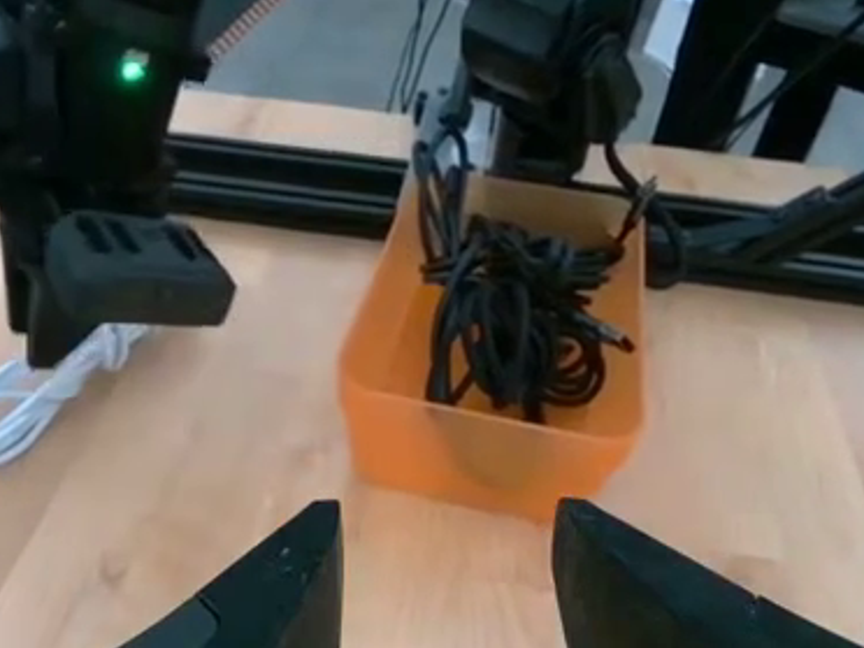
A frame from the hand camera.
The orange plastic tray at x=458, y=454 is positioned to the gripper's right.
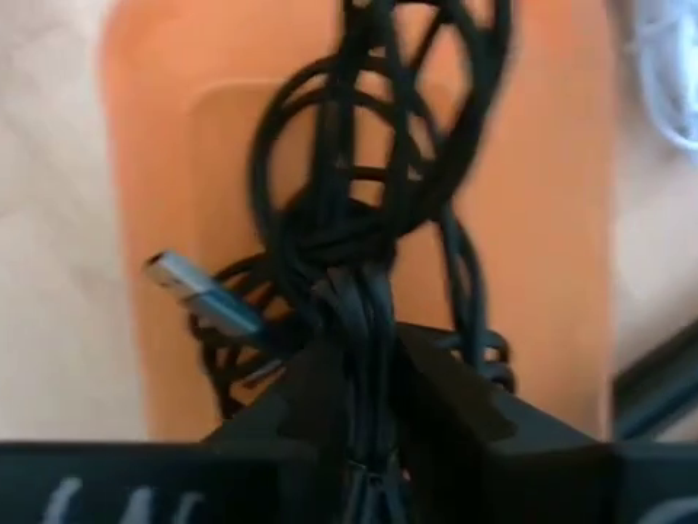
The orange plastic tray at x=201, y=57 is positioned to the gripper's left.
